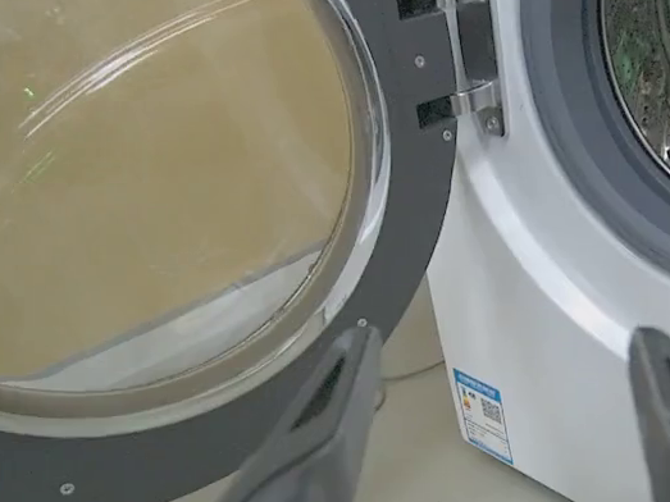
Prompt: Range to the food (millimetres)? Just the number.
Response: Can't see any food.

